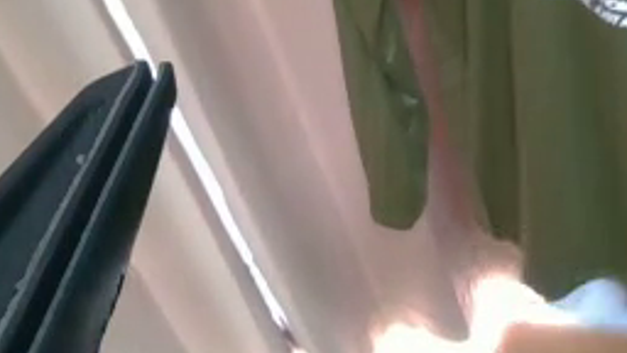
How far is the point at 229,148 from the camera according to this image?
0.890 metres

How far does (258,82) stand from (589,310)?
1.378ft

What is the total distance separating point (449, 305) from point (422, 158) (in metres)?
0.375

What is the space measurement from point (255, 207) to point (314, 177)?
0.256 ft

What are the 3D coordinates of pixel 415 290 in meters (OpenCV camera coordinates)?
(0.144, 0.157, 1.105)

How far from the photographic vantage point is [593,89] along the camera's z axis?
1.948 ft

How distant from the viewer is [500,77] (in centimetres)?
64.5

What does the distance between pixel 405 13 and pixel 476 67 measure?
82mm

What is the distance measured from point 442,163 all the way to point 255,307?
324 millimetres

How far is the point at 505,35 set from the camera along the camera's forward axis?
24.11 inches

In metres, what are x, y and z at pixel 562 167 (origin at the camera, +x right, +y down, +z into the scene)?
(0.212, -0.007, 0.658)

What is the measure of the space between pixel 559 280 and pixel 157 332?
0.530 metres

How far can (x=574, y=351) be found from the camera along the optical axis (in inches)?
43.10

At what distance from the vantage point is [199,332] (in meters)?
1.065

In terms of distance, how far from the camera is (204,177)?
35.67 inches

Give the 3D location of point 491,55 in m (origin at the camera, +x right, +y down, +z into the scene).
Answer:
(0.145, -0.099, 0.631)

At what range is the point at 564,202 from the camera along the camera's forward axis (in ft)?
2.243

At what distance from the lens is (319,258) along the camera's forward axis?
103.8cm
